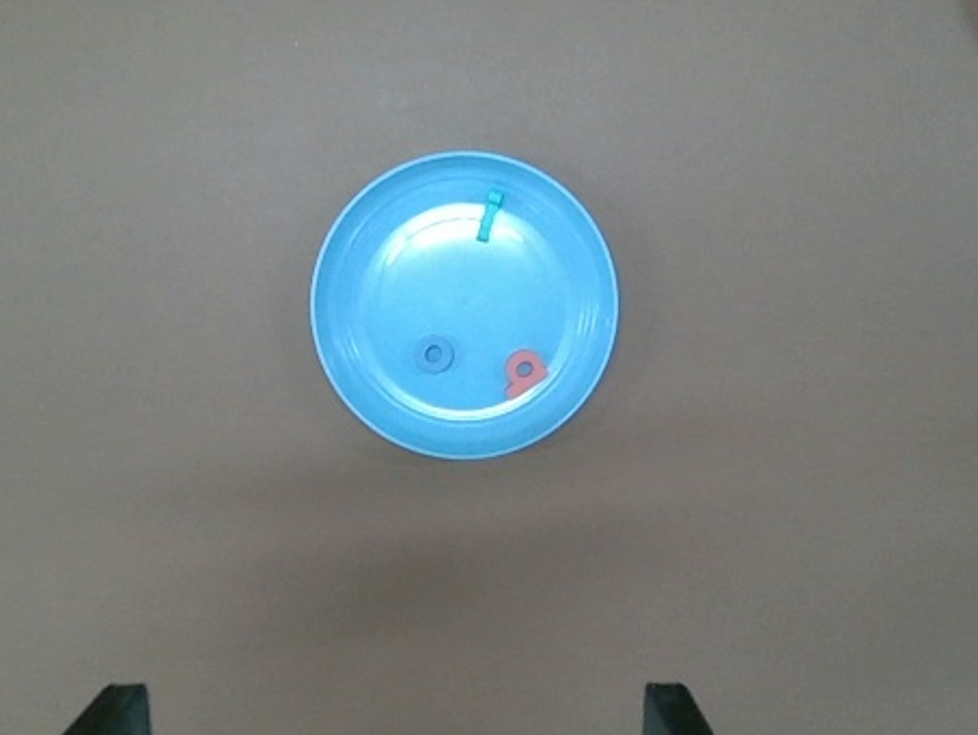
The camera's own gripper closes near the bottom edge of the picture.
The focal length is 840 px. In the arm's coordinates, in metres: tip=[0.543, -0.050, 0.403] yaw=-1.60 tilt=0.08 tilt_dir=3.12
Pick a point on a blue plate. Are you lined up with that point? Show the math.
Blue plate: pixel (406, 248)
Spot straight below the gripper: (436, 377)
Offset right in the image ≈ -0.019 m
Offset up in the image ≈ 0.086 m
Image right, in the arm's axes = (cos(yaw), sin(yaw)) = (cos(-1.60), sin(-1.60)) = (-0.029, -1.000)
Image up, in the arm's axes = (-sin(yaw), cos(yaw)) = (1.000, -0.029)
Move = offset right × image right + offset up × image up = -0.019 × (-0.029, -1.000) + 0.086 × (1.000, -0.029) = (0.087, 0.017) m
Goal = tip + move = (0.543, -0.050) + (0.087, 0.017) = (0.630, -0.033) m
Length of the move = √(0.087² + 0.017²) = 0.089 m
Lined up (within 0.02 m)? 0.089 ≥ 0.02, so no
